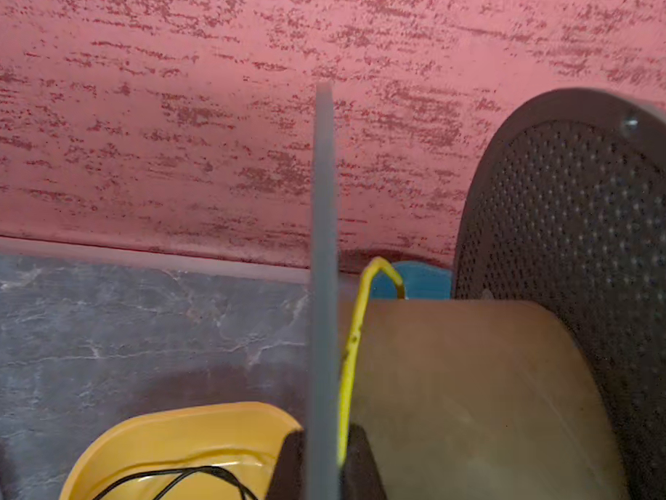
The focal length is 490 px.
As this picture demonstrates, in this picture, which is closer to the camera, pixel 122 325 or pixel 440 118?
pixel 440 118

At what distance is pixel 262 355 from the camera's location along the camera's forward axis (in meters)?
0.474

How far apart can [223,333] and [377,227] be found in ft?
0.598

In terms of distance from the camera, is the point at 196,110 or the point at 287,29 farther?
the point at 196,110

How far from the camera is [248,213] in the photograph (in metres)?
0.501

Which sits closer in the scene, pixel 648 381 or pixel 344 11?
pixel 648 381

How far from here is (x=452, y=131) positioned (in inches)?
16.65

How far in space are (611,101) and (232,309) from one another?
1.425ft

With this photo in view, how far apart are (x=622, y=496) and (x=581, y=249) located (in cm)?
4.7

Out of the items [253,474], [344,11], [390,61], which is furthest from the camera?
[253,474]

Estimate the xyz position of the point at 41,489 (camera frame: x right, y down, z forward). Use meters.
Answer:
(-0.214, 0.161, 0.381)

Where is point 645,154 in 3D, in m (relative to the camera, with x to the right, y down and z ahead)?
(0.061, -0.018, 0.095)

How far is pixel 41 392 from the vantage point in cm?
42.0

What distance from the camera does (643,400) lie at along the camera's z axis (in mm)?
100

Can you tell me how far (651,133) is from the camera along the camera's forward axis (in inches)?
3.66

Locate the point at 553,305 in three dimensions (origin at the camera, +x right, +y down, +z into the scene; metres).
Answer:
(0.056, 0.012, 0.130)

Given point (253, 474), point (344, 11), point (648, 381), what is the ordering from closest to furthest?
point (648, 381) < point (344, 11) < point (253, 474)

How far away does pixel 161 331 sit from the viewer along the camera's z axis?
1.546 ft

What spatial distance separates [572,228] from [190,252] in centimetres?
47.9

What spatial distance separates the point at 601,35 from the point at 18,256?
561mm

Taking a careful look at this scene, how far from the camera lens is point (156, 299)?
49.1 cm

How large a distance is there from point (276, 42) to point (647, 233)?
1.050 ft

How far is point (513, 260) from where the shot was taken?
152 mm
